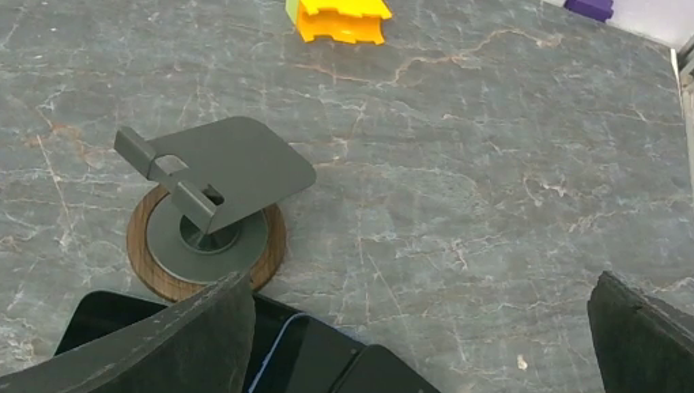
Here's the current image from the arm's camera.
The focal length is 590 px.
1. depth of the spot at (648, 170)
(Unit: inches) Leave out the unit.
18.8
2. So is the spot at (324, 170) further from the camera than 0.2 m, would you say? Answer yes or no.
Yes.
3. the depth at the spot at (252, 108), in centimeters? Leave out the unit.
44.3
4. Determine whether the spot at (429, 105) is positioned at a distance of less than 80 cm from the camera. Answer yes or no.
Yes.
